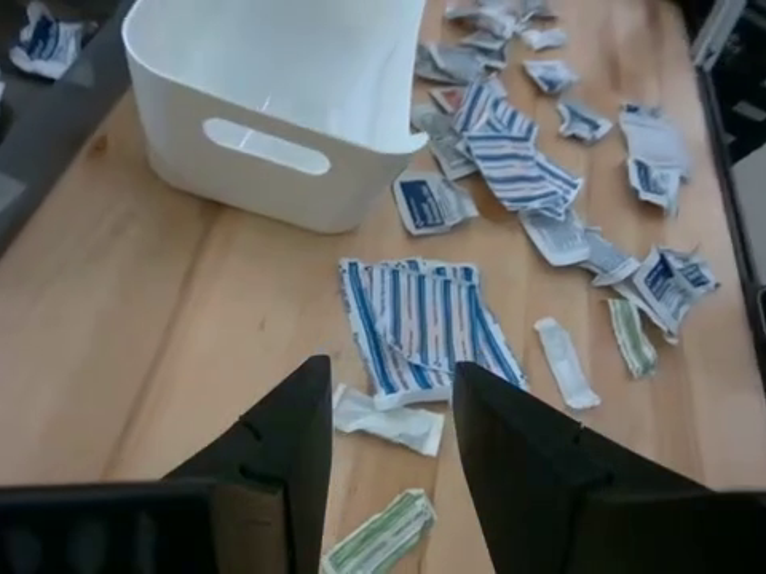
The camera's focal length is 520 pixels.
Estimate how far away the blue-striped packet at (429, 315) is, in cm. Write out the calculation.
Physical size ~ 8.1 cm
Edges: (420, 260), (443, 399)
Size in pixels = sqrt((443 - 420)**2 + (399 - 260)**2) = 141 px
Distance = focal length * physical size / size in pixels = 520 * 8.1 / 141 = 29.9 cm
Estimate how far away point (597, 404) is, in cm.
30.0
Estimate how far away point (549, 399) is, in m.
0.292
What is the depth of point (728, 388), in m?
0.342
